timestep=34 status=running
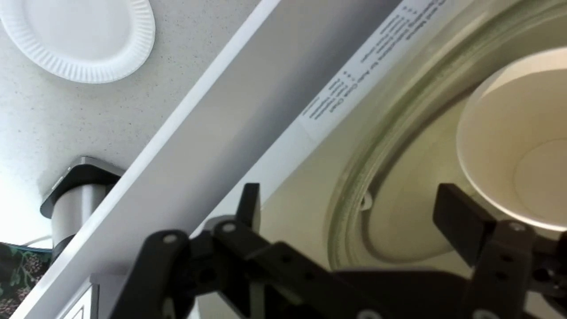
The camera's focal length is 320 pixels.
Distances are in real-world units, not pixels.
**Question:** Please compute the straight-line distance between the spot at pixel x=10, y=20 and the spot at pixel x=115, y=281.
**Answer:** 55.3 cm

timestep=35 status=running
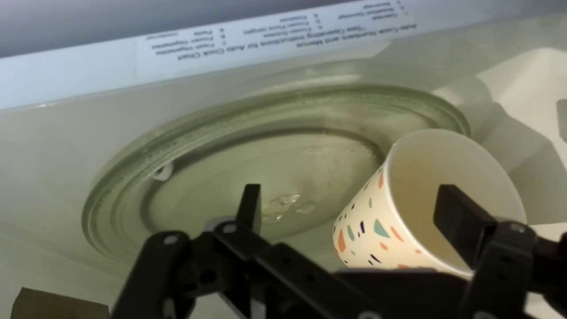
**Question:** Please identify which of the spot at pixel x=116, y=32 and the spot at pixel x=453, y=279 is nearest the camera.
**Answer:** the spot at pixel x=453, y=279

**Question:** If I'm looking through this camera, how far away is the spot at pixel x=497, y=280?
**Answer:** 8.2 cm

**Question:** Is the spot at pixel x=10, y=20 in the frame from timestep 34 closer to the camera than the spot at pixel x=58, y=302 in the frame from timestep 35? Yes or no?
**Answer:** no

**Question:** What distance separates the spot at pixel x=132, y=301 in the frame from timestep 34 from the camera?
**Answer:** 8.1 cm

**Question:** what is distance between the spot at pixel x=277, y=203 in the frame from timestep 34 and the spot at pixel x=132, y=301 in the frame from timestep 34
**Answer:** 11.0 cm

